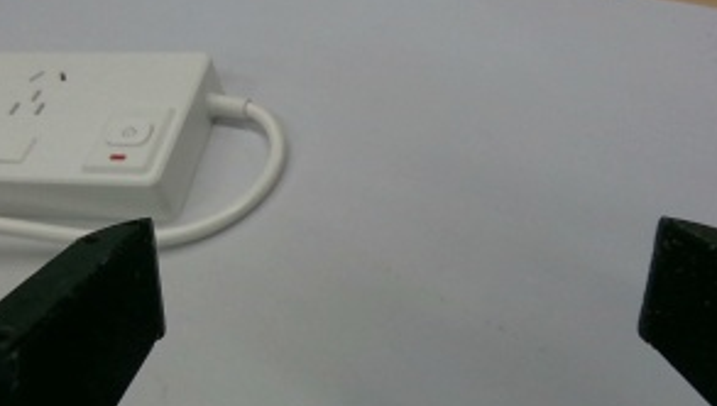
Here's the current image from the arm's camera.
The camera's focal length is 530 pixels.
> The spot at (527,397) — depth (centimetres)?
In this image, the depth of the spot at (527,397) is roughly 17.1cm.
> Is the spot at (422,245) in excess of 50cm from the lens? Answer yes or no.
no
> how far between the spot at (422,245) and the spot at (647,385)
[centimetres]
The real-world distance between the spot at (422,245) and the spot at (647,385) is approximately 8.8cm.
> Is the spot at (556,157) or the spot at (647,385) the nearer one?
Of the two, the spot at (556,157) and the spot at (647,385), the one nearest the camera is the spot at (647,385).
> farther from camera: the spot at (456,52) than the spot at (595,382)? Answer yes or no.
yes
